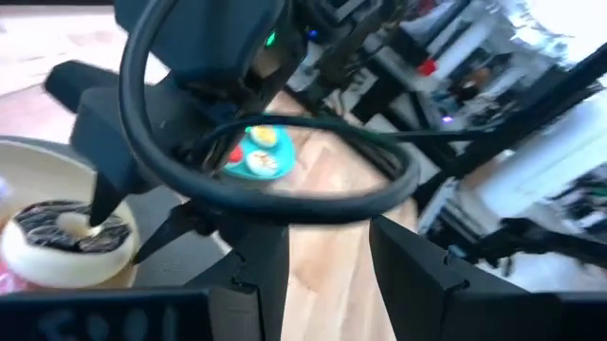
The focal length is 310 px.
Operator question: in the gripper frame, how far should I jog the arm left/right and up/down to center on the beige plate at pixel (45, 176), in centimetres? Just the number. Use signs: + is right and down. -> [-24.5, 4.0]
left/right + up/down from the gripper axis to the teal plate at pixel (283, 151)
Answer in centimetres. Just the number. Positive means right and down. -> [-5.2, 9.0]
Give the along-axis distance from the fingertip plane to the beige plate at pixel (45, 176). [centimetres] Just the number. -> 15.8
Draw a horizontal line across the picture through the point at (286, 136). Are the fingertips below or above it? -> below
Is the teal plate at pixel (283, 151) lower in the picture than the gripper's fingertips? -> no
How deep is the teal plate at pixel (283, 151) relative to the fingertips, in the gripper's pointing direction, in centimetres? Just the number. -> 41.9
